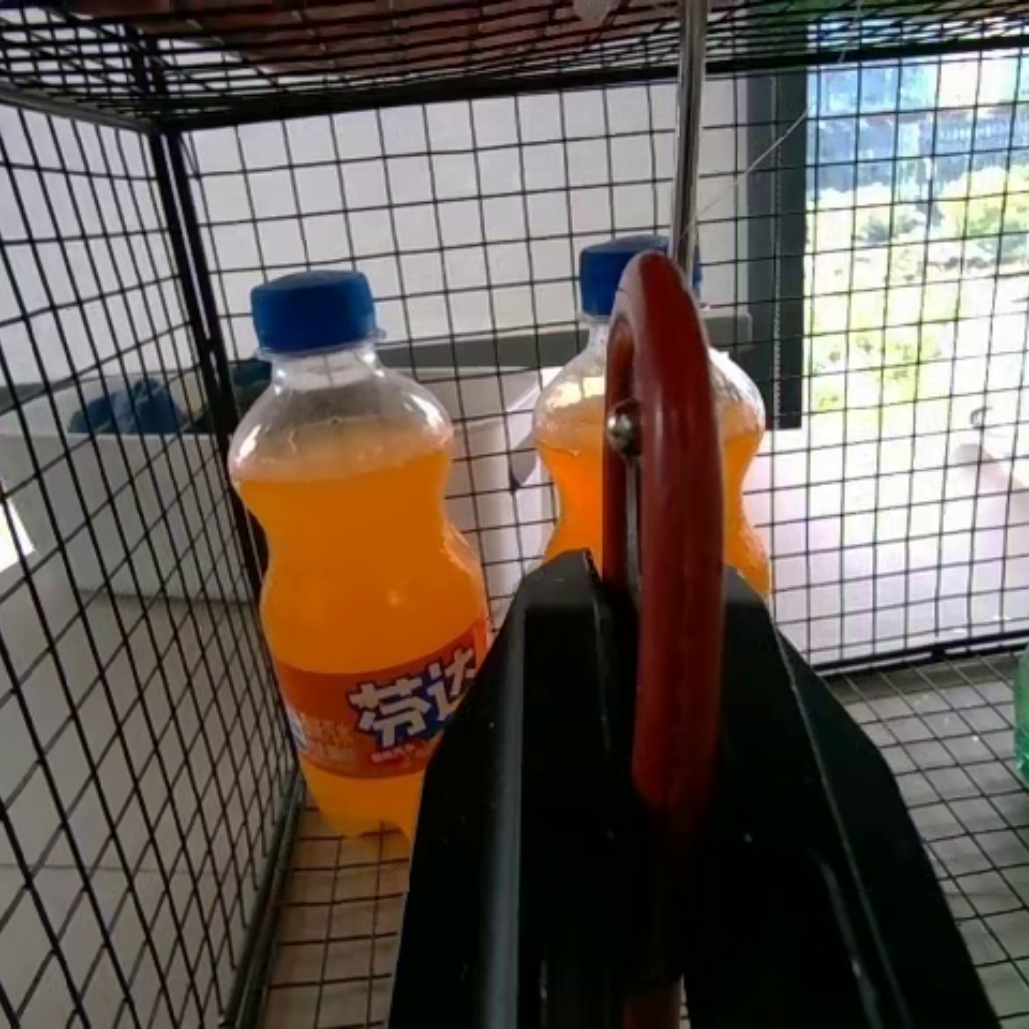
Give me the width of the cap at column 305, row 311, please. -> about 0.7 inches
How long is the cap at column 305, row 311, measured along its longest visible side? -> about 1.1 inches
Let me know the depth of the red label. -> about 8.6 inches
